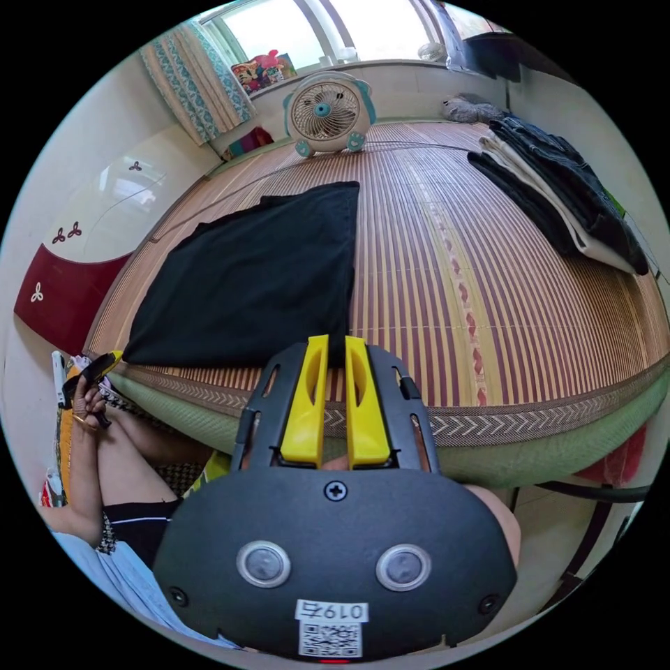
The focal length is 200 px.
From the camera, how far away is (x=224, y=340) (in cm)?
38.2

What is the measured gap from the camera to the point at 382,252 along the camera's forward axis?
1.220 ft

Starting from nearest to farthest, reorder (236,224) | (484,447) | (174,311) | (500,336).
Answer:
(484,447)
(500,336)
(174,311)
(236,224)

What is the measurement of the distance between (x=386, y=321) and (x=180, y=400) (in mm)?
540

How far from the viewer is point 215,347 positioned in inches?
15.06

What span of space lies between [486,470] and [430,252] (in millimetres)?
387

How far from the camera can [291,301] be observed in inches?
14.38

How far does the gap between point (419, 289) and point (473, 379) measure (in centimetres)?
17.0

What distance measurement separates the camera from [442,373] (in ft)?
0.830

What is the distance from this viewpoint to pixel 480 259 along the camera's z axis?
30.0 cm

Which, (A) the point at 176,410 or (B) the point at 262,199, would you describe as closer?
(A) the point at 176,410

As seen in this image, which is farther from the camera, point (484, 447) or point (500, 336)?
point (500, 336)

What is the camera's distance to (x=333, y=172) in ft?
2.015

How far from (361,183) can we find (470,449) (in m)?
0.727

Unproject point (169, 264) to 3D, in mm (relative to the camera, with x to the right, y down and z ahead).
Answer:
(-755, -336, 644)

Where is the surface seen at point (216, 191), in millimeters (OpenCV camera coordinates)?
(-943, -1147, 1088)

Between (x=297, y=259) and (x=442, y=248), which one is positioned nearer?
(x=442, y=248)

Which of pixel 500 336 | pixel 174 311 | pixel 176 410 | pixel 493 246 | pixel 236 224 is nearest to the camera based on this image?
pixel 500 336

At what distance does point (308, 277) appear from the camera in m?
0.375

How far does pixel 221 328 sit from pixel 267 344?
0.148m

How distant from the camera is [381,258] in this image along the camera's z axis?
14.43 inches

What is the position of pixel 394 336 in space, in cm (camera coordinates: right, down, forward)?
(8.8, -0.5, 29.7)

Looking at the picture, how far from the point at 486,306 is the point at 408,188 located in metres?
0.428
